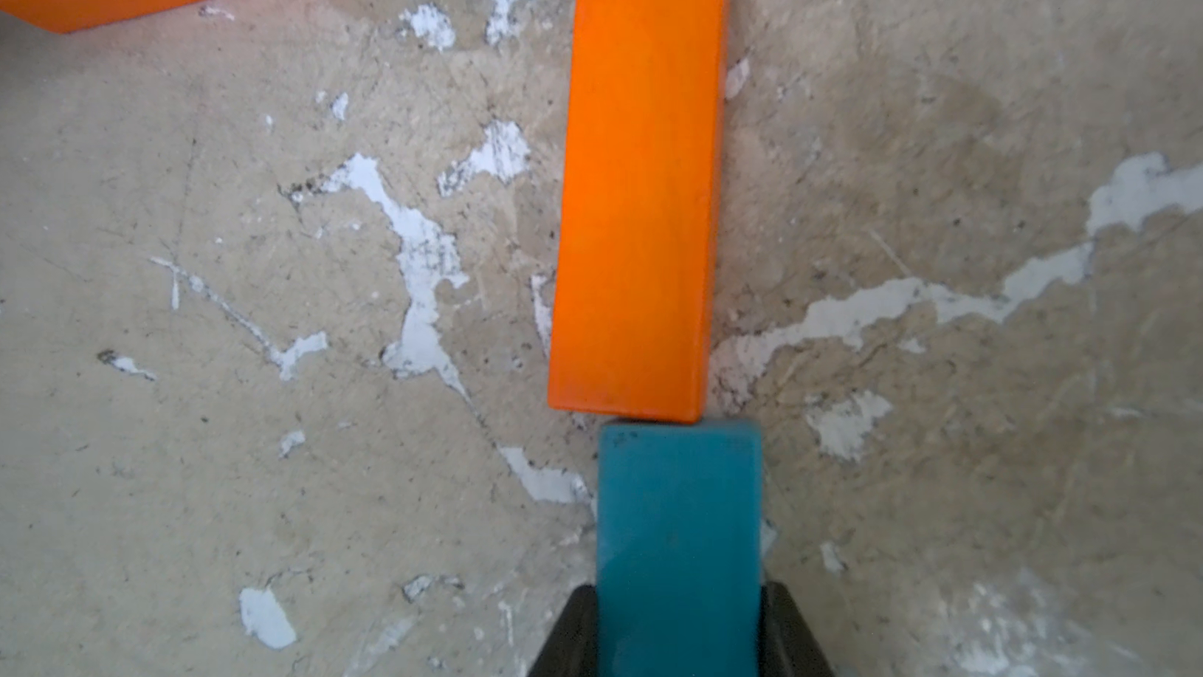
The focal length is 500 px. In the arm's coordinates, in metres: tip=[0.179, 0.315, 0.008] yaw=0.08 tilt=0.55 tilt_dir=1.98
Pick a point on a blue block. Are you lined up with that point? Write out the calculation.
Blue block: pixel (679, 517)
Going straight down, the gripper lands at: (676, 614)
Gap right in the picture ≈ 0.003 m
Gap up in the picture ≈ 0.020 m
Picture right, in the arm's axes = (cos(yaw), sin(yaw)) = (cos(0.08), sin(0.08)) = (0.997, 0.080)
Picture up, in the arm's axes = (-sin(yaw), cos(yaw)) = (-0.080, 0.997)
Move = gap right × picture right + gap up × picture up = 0.003 × (0.997, 0.080) + 0.020 × (-0.080, 0.997) = (0.001, 0.020) m
New position = tip + move = (0.179, 0.315) + (0.001, 0.020) = (0.180, 0.335) m
Length of the move = √(0.001² + 0.020²) = 0.02002 m
Lined up (within 0.02 m)? 0.02002 ≥ 0.02, so no
